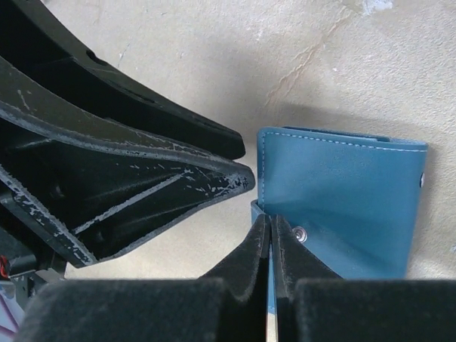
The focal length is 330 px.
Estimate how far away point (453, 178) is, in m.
0.140
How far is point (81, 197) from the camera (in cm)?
13.0
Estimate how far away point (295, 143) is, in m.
0.152
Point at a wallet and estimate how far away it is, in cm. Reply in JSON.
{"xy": [340, 179], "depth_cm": 14.6}
